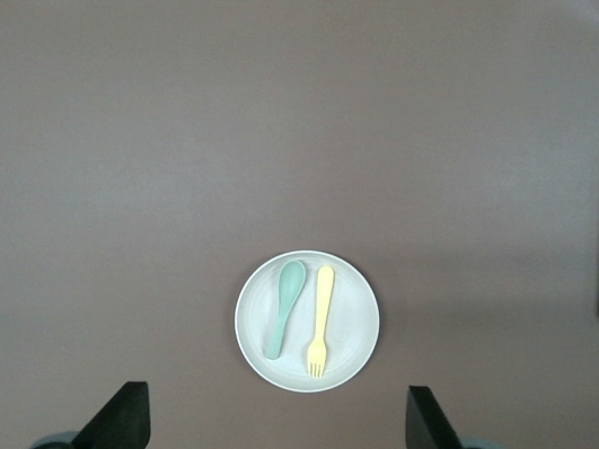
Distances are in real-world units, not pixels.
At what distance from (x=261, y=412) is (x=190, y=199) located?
0.33 m

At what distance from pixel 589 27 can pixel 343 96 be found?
1.154ft

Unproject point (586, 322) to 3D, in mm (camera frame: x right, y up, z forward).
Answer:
(410, -140, 609)

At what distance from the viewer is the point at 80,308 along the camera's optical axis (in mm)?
629

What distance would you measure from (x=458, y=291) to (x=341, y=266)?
6.77 inches

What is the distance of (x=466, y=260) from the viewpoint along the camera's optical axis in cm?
61.4

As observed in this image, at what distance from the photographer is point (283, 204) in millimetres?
621

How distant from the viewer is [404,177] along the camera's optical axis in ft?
2.02

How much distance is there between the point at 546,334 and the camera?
2.005 ft

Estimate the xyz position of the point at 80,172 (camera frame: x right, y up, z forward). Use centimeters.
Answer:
(-31.1, 7.4, 62.6)

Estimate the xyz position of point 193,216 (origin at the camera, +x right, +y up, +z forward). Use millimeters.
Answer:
(-150, 12, 624)

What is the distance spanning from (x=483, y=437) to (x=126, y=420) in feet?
2.07

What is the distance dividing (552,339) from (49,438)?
2.449 ft

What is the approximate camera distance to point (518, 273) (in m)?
0.61

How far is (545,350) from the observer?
0.61m

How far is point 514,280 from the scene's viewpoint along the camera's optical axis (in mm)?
612

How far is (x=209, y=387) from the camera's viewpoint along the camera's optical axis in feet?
2.05

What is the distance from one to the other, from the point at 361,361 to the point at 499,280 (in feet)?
0.74
